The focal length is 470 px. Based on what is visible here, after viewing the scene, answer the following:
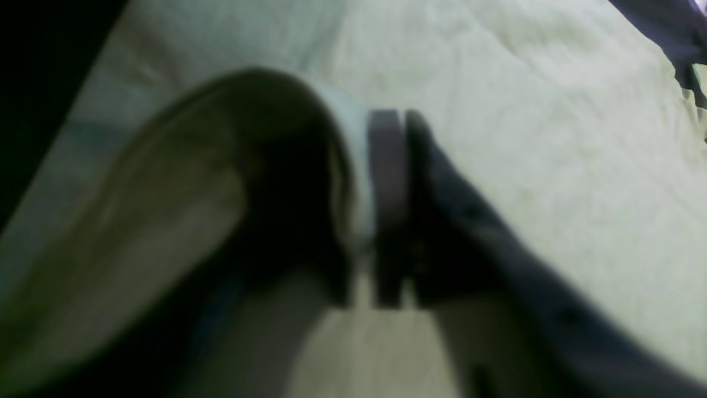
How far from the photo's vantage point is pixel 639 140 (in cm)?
32.3

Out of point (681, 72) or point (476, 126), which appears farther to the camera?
point (681, 72)

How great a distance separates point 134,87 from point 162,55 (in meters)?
0.014

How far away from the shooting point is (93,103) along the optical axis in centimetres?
12.8

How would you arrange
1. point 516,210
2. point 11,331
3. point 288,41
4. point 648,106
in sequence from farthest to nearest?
point 648,106 > point 516,210 > point 288,41 > point 11,331

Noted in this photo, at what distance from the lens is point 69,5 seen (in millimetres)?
128

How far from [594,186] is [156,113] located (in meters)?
0.255

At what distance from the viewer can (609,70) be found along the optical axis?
306mm

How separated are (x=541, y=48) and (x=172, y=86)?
0.684 ft

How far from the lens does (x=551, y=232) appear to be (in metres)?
0.251

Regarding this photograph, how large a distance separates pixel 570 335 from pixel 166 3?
142mm

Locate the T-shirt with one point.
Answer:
[505, 65]

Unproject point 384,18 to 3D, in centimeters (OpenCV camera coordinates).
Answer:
(1.3, -7.7, 19.3)

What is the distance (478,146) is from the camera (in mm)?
221

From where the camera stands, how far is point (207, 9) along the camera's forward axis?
0.488 ft

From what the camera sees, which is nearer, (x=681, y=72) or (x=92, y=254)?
(x=92, y=254)

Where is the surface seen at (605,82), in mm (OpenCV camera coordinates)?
(170, -78, 301)

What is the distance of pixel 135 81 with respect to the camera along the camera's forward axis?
0.134 m
